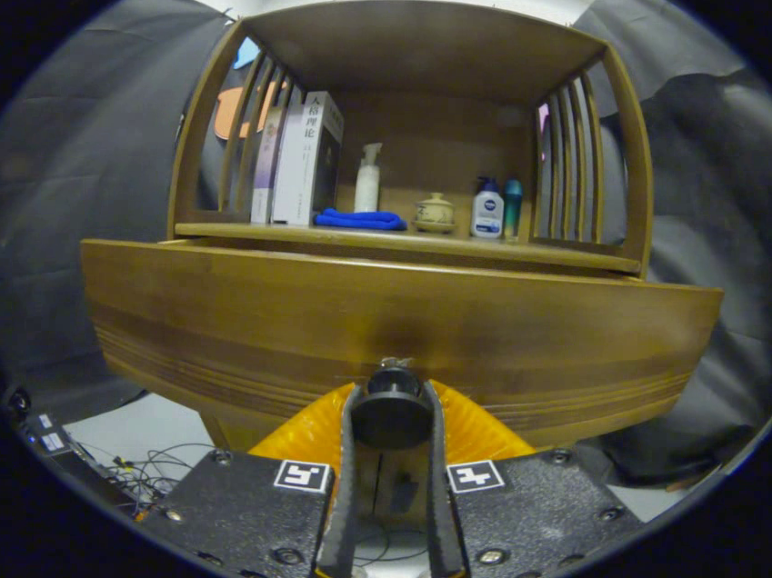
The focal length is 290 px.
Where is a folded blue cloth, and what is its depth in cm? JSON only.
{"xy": [360, 219], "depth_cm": 44.7}
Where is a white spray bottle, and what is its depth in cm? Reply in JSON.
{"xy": [367, 180], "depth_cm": 53.4}
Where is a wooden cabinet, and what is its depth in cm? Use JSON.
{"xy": [409, 121], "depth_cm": 55.0}
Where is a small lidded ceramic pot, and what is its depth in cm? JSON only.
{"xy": [434, 212], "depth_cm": 50.7}
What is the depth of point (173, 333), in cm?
13.7
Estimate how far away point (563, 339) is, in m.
0.13
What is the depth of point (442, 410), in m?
0.10
